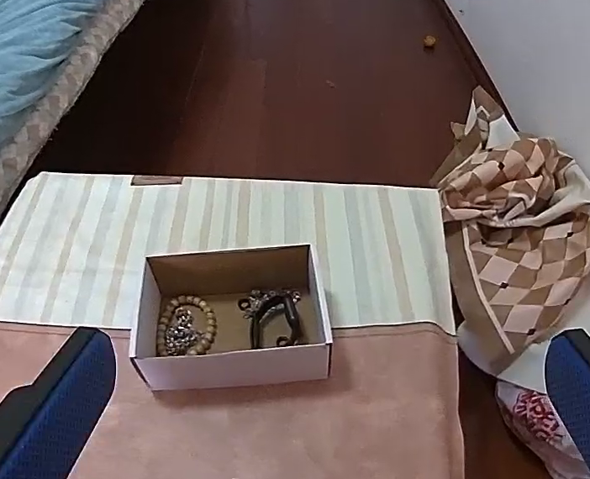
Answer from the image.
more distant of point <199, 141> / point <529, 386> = point <199, 141>
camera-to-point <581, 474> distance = 74.8 centimetres
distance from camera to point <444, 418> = 47.4 centimetres
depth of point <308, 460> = 45.0 centimetres
